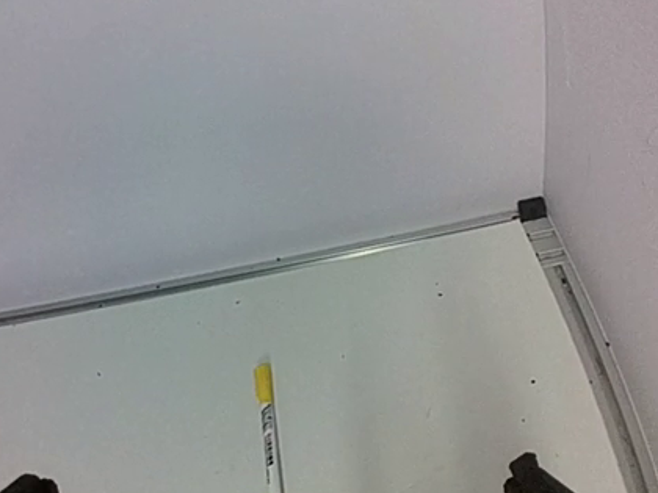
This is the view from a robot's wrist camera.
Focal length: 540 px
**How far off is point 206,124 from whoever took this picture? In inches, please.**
19.5

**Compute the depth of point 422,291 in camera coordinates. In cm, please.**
51.5

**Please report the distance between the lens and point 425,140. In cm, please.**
51.8

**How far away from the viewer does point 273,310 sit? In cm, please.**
54.2

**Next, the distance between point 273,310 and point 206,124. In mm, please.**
197

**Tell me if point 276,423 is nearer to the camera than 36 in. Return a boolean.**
True

